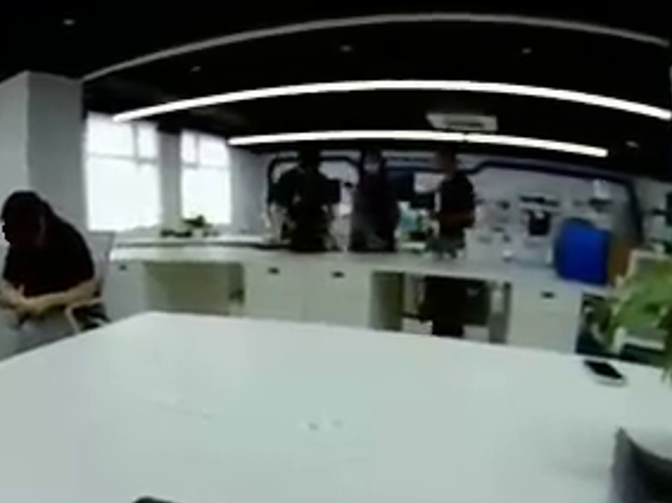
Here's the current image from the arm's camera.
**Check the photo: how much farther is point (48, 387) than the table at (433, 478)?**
21 centimeters

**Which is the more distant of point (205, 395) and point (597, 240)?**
Point (597, 240)

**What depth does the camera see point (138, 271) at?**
292 centimeters

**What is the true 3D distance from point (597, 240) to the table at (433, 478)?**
257 centimeters

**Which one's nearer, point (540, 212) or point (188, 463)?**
Point (188, 463)

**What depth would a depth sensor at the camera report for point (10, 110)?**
302 centimeters

